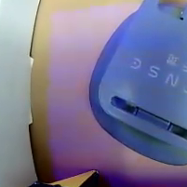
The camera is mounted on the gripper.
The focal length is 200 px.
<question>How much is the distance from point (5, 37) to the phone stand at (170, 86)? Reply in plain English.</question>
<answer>The straight-line distance between point (5, 37) and the phone stand at (170, 86) is 0.099 meters.</answer>
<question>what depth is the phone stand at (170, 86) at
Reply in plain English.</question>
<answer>Measured from the camera, the phone stand at (170, 86) is 0.075 meters away.</answer>
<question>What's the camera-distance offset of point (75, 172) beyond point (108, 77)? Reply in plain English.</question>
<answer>The additional distance from the camera to point (75, 172), beyond point (108, 77), is 0.032 meters.</answer>
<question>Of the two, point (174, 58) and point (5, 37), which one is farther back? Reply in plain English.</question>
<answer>Comparing how far point (174, 58) and point (5, 37) are from the camera, the farther is point (5, 37).</answer>
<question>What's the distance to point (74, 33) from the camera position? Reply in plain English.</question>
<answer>In camera coordinates, point (74, 33) has a depth of 0.118 meters.</answer>
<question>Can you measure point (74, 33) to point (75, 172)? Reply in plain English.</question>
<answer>Measured point to point, point (74, 33) and point (75, 172) are 0.085 meters apart.</answer>
